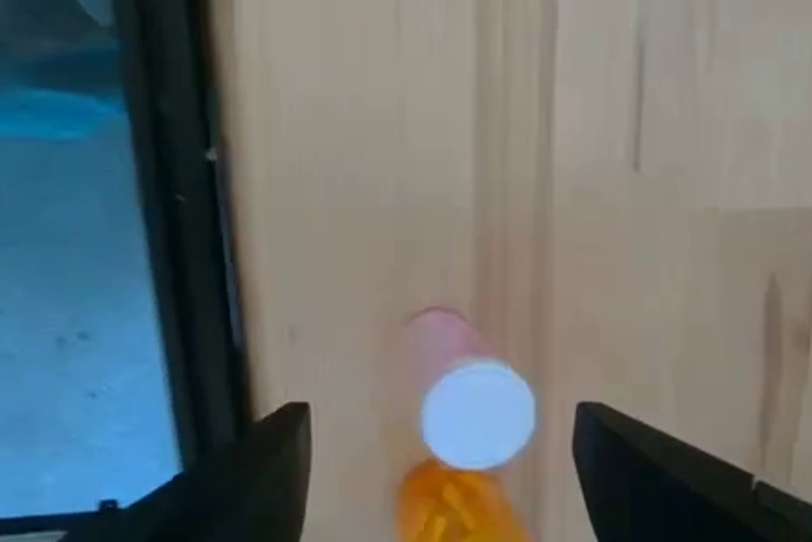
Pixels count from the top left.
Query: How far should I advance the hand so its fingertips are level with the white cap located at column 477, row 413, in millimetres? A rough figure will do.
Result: 27
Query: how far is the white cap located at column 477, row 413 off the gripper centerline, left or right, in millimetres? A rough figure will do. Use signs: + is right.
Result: +9
